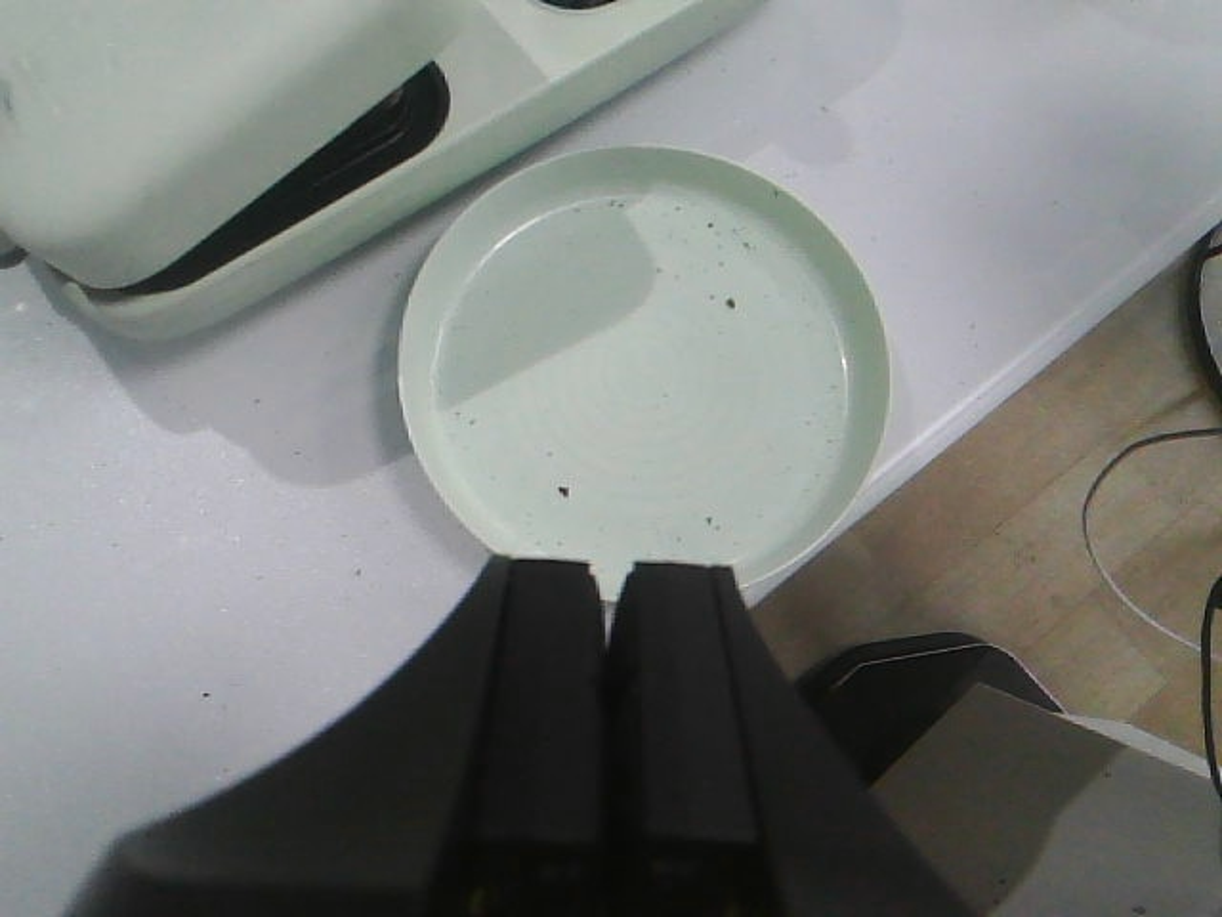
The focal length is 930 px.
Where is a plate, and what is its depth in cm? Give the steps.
Location: (642, 344)
Opposite edges: (402, 391), (887, 350)
Size in the image = √((887 − 402)² + (391 − 350)²) = 487 px
Physical size ≈ 18.4 cm
Distance from the camera = focal length × physical size ÷ size in the image = 930 × 18.4 ÷ 487 = 35.1 cm
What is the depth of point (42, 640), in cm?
32.5
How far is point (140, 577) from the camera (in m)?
0.33
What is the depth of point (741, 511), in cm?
34.8
